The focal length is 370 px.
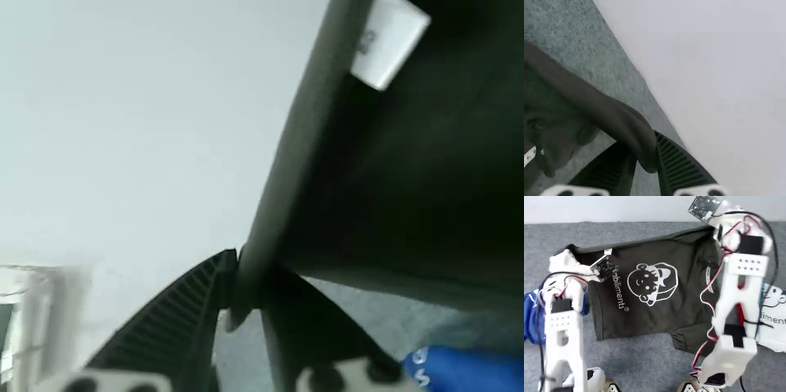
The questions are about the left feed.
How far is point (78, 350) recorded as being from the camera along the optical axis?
0.528 m

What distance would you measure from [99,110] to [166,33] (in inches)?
3.81

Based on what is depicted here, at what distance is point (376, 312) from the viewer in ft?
1.016

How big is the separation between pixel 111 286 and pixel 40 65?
0.280m

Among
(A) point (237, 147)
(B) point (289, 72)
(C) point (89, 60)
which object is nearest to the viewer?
(C) point (89, 60)

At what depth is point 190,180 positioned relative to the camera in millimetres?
416

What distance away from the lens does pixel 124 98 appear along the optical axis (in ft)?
1.147

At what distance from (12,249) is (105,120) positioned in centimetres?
19.0

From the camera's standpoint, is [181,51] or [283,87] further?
[283,87]

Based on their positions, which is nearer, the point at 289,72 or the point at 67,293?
the point at 289,72

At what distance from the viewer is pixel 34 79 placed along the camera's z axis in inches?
12.81

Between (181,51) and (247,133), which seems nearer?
(181,51)

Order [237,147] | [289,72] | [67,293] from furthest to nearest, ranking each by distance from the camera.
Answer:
[67,293] > [237,147] > [289,72]

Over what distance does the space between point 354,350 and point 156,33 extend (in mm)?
320

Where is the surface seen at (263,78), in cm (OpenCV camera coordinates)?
(0.3, -11.7, 36.4)

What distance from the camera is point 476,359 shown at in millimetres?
188

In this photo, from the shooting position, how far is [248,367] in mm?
419

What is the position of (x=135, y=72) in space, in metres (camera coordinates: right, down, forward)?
(-0.114, -0.113, 0.339)

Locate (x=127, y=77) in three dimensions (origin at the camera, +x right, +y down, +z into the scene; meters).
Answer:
(-0.122, -0.110, 0.340)

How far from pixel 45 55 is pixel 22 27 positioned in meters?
0.026

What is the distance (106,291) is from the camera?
1.584 ft

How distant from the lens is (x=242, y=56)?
0.348m

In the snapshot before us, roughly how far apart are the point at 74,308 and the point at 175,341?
46.7 cm
